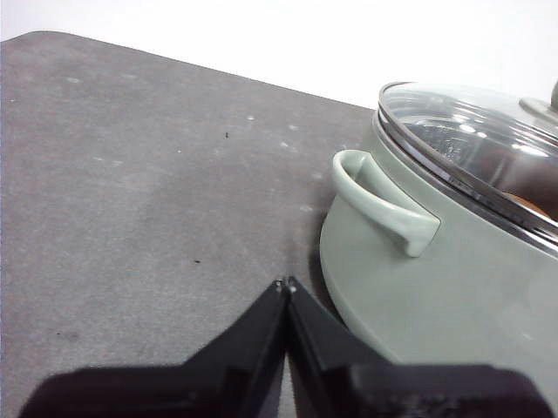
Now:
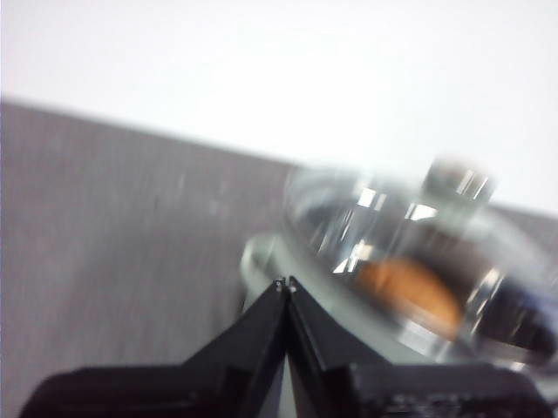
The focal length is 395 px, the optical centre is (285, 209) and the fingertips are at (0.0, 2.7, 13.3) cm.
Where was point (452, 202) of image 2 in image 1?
out of view
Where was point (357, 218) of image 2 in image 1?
[458, 143]
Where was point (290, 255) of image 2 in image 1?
[385, 170]
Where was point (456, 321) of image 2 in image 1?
out of view
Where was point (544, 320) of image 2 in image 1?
out of view
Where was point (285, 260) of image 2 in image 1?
[379, 173]
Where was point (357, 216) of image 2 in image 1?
[458, 141]
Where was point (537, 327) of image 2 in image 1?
out of view
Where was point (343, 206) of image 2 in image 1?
[442, 129]
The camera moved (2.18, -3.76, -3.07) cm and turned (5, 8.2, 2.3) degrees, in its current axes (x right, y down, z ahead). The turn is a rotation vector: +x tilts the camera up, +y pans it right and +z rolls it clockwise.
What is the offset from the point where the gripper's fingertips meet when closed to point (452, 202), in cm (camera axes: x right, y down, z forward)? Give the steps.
Same point in image 1: out of view, so can't triangulate
Depth ≈ 27.7 cm
Right of the camera = (x - centre x) × depth / focal length = (452 - 285) × 27.7 / 395 = 11.7 cm
Down from the camera = (y - centre y) × depth / focal length = (202 - 209) × 27.7 / 395 = -0.5 cm
Offset = (right, down, depth) - fingertips = (11.7, -0.5, 27.7) - (0.0, 2.7, 13.3) = (11.7, -3.2, 14.4) cm
Between the fingers? no
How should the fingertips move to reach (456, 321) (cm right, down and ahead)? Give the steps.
Same point in image 1: out of view, so can't triangulate
Depth ≈ 30.4 cm
Right of the camera = (x - centre x) × depth / focal length = (456 - 285) × 30.4 / 395 = 13.2 cm
Down from the camera = (y - centre y) × depth / focal length = (321 - 209) × 30.4 / 395 = 8.6 cm
Offset = (right, down, depth) - fingertips = (13.2, 8.6, 30.4) - (0.0, 2.7, 13.3) = (13.2, 5.9, 17.1) cm
Between the fingers? no
